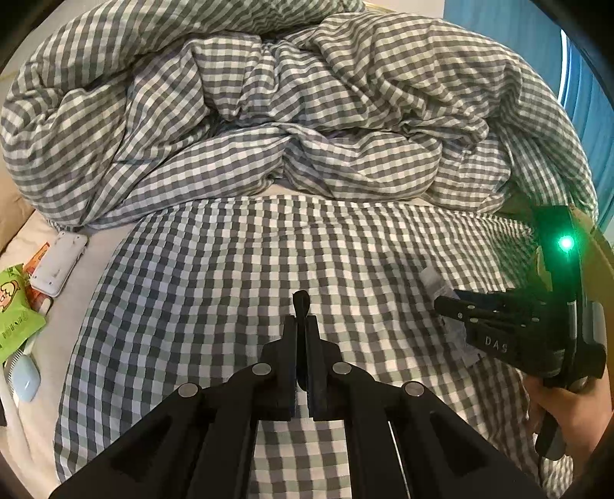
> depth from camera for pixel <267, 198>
29.2 centimetres
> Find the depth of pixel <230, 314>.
20.0 centimetres
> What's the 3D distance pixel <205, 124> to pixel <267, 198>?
15.7 centimetres
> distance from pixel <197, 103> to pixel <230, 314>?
26.2 centimetres
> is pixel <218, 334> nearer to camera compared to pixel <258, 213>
yes
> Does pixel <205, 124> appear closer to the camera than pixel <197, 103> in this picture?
no
